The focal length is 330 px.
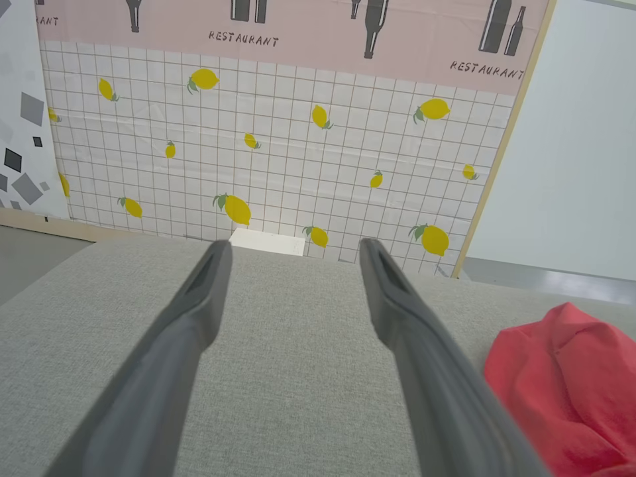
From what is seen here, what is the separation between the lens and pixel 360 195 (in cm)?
92.3

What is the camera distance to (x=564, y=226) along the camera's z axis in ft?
3.75

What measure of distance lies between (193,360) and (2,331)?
1.100ft

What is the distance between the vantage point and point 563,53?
0.91m

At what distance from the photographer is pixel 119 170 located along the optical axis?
899 mm

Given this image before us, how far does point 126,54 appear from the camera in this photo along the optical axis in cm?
75.6

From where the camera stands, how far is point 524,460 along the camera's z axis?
0.05 metres

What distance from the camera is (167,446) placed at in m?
0.06

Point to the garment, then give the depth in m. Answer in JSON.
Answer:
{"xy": [587, 377], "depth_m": 0.241}

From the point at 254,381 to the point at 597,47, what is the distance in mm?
1223

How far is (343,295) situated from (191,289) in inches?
12.38

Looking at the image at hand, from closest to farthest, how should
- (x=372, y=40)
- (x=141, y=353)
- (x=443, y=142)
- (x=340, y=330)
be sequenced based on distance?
(x=141, y=353), (x=340, y=330), (x=372, y=40), (x=443, y=142)

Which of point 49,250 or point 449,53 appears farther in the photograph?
point 49,250

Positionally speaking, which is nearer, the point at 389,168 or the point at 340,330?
the point at 340,330

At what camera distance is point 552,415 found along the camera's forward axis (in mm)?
236

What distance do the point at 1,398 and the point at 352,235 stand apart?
0.84 meters

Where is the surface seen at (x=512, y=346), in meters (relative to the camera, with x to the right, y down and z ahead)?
(0.171, 0.095, 0.303)

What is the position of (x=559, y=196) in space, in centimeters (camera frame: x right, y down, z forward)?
(77.2, -13.7, 109.6)
